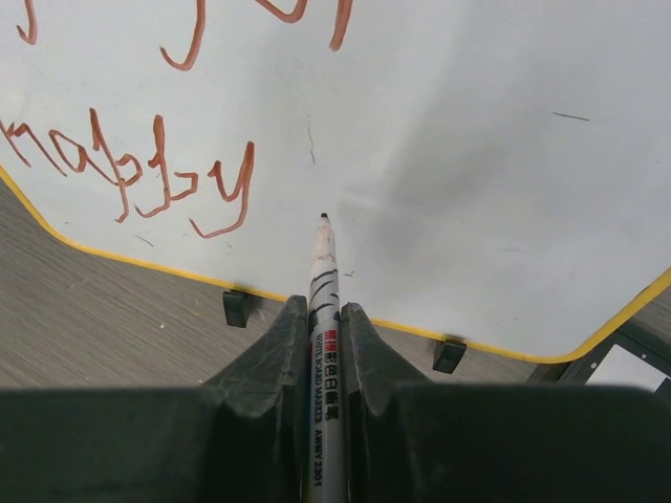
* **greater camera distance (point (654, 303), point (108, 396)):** point (654, 303)
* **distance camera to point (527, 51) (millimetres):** 131
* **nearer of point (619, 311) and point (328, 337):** point (328, 337)
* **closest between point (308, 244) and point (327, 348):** point (327, 348)
